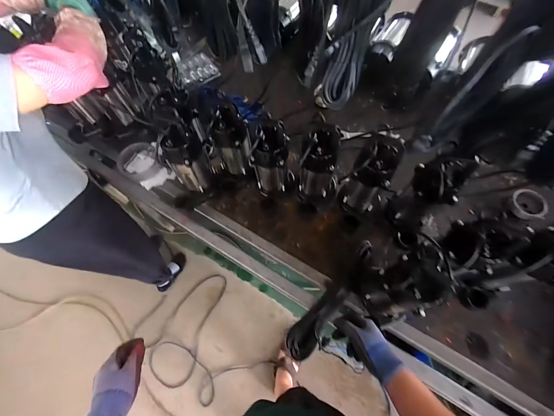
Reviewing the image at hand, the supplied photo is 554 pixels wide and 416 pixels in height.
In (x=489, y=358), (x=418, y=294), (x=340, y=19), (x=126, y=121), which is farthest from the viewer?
(x=126, y=121)

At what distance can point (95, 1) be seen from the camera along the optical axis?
821 mm

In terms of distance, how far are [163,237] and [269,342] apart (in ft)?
2.803

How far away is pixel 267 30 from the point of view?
51.7 centimetres

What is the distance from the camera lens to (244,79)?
1013mm

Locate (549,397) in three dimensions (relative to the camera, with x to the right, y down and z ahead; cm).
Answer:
(62.6, 43.5, 60.0)

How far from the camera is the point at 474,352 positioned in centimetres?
65.4

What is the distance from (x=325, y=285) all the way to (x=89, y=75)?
757mm

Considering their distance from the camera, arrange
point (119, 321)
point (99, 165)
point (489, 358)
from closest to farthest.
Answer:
point (489, 358) < point (99, 165) < point (119, 321)

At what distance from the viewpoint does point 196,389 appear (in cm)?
128.9

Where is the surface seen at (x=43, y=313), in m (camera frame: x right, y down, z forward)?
(-1.340, 0.607, 1.497)

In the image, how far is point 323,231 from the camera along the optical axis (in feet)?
2.498

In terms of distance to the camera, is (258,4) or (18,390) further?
(18,390)

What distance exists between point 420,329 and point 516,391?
0.233m

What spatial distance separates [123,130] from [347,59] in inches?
31.25

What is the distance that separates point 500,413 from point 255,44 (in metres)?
0.919

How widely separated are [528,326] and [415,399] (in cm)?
54.7

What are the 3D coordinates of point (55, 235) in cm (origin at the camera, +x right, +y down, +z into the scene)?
(-67.7, 8.3, 79.6)

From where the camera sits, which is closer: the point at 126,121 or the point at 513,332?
the point at 513,332

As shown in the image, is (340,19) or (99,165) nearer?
(340,19)

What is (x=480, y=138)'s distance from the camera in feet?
1.587

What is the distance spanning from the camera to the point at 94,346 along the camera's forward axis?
1393mm

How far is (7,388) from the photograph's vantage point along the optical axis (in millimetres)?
1437
